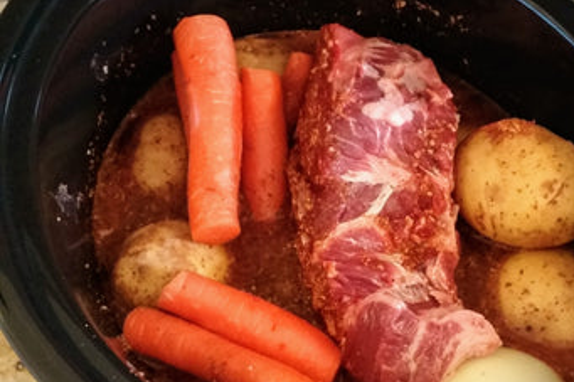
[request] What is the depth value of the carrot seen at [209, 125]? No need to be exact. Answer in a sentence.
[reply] I'd say 83 centimetres.
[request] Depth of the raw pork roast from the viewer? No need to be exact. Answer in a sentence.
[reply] It's about 81 centimetres away.
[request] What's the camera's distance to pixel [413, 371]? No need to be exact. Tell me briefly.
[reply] Looks like 76 centimetres.
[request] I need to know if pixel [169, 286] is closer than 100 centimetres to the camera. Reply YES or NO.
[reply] YES
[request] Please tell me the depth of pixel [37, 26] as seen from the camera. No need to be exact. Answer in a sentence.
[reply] It's about 76 centimetres away.
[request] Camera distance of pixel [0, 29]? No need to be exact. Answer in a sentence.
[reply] Pixel [0, 29] sits about 75 centimetres away.
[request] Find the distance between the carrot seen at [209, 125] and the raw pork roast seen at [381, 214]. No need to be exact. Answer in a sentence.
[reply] My estimate is 11 centimetres.
